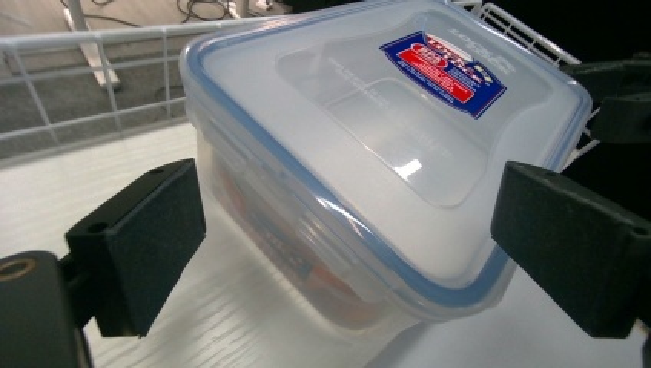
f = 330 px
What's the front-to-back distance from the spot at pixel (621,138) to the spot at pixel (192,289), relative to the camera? 136 millimeters
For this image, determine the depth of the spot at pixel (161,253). 87 millimeters
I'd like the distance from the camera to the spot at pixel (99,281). 72 millimeters
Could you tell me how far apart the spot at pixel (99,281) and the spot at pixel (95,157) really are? 362 millimeters
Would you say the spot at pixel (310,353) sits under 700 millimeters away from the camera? yes
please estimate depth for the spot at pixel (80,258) 70 millimeters
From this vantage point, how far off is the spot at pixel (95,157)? 366 millimeters
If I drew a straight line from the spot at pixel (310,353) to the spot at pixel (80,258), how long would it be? 274 millimeters
